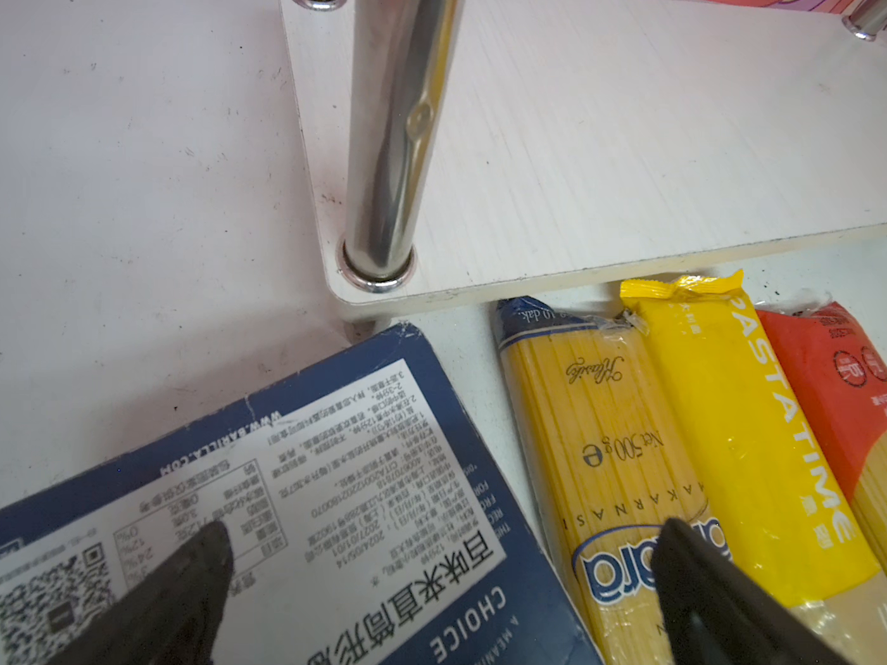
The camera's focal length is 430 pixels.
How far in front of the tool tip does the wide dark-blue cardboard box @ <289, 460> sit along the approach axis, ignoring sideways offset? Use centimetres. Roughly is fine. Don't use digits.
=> Three centimetres
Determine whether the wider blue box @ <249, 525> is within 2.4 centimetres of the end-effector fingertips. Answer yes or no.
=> No
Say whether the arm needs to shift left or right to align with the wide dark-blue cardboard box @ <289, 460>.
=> Left
